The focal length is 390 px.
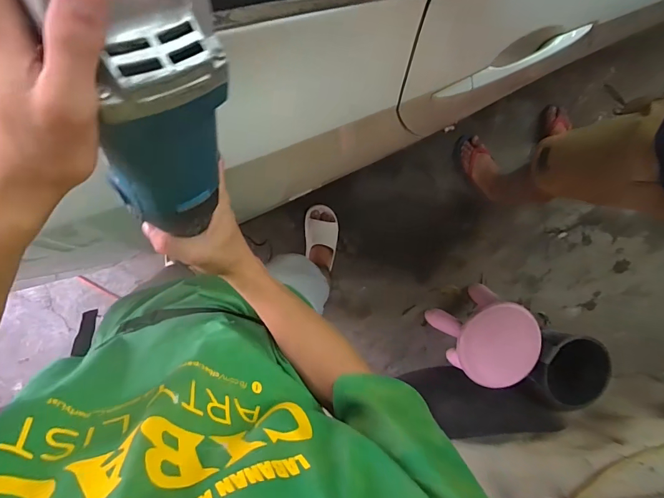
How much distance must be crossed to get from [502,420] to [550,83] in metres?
1.14

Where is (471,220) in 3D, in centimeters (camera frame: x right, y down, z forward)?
(52.2, -10.6, 145.3)

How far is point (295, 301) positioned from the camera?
455mm

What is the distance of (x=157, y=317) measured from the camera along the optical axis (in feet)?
1.59

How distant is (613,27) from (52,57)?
1.08 meters

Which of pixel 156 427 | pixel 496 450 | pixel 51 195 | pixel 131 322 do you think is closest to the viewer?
pixel 51 195

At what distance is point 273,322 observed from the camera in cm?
44.5

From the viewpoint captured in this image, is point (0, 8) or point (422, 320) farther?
point (422, 320)

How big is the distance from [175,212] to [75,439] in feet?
0.65

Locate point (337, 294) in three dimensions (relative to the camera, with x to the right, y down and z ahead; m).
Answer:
(0.021, 0.161, 1.379)

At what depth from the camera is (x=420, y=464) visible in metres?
0.30

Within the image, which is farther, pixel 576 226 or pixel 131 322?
pixel 576 226

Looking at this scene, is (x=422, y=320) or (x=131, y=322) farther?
(x=422, y=320)

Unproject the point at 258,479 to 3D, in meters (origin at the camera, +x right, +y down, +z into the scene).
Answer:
(-0.049, 0.154, 0.260)

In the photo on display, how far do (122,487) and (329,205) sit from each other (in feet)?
3.74

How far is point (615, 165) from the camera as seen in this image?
77.6 centimetres

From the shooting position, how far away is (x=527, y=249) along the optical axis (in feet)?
5.02

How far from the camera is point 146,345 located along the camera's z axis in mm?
437

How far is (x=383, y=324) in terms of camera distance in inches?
56.62

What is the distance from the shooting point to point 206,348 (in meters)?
0.40

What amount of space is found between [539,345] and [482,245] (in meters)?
0.41

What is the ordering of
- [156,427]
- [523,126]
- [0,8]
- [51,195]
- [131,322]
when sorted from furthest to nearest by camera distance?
[523,126], [131,322], [156,427], [51,195], [0,8]

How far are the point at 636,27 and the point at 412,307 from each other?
1.02m
